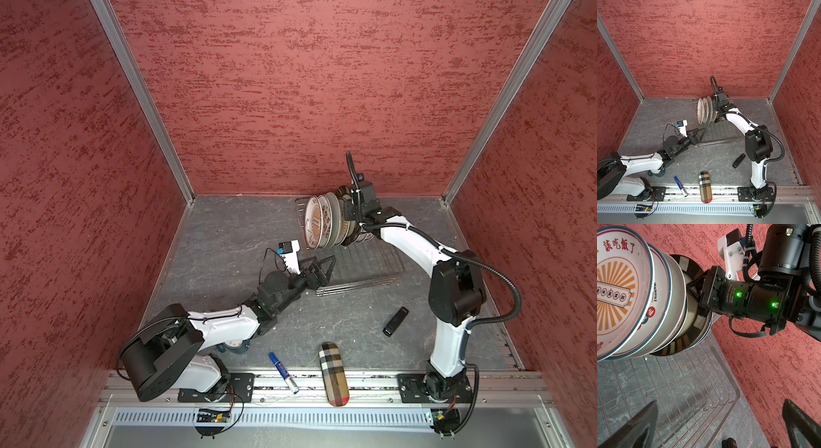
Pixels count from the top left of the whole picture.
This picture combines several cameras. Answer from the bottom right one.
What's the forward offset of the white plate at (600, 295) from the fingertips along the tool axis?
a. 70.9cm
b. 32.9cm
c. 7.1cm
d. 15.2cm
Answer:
d
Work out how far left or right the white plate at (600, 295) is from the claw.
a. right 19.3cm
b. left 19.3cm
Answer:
b
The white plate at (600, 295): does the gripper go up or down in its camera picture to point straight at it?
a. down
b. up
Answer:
b
